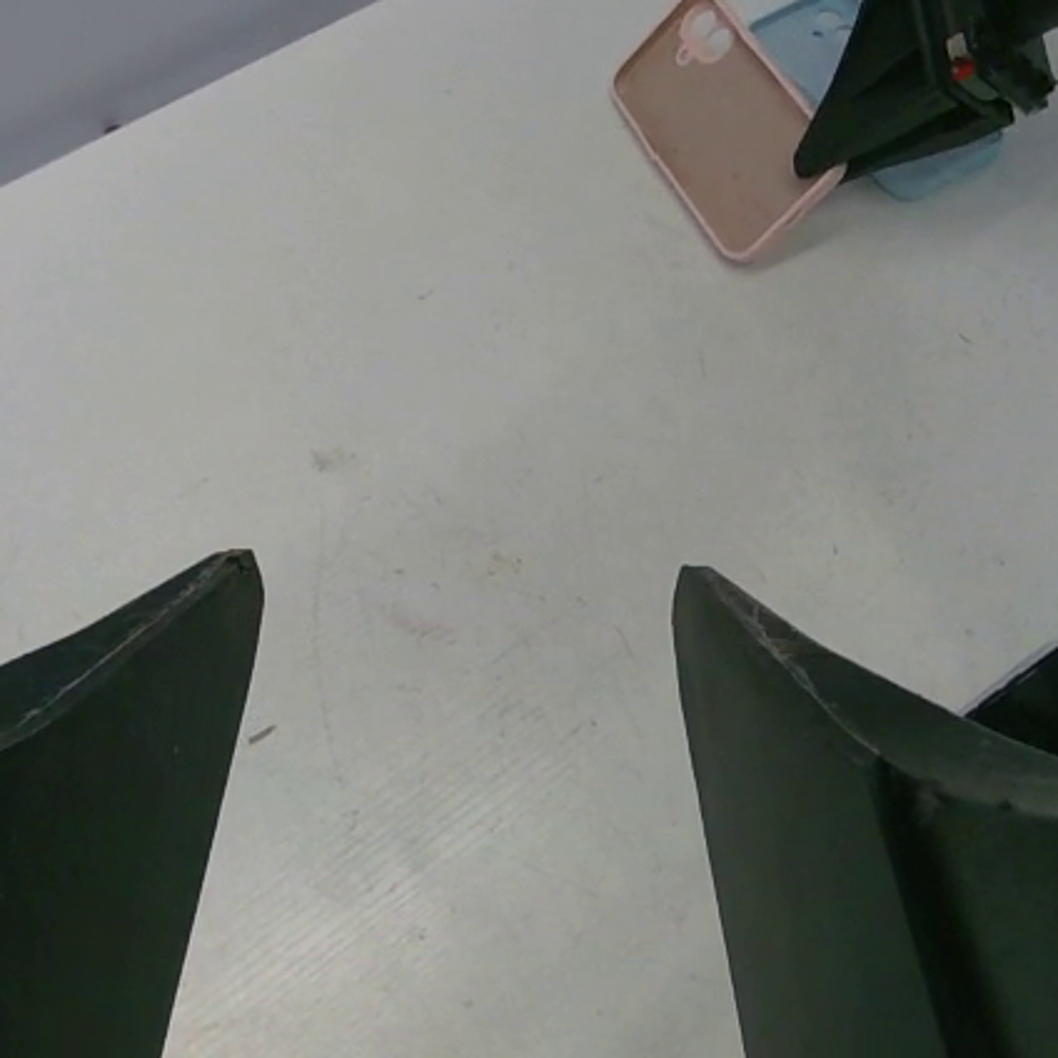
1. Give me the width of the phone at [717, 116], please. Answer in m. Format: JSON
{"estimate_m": 0.08}
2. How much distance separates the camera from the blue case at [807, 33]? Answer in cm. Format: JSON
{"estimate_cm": 58}
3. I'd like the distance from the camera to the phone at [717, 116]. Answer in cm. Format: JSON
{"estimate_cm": 52}
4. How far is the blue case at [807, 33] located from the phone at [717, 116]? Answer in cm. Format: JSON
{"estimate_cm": 12}
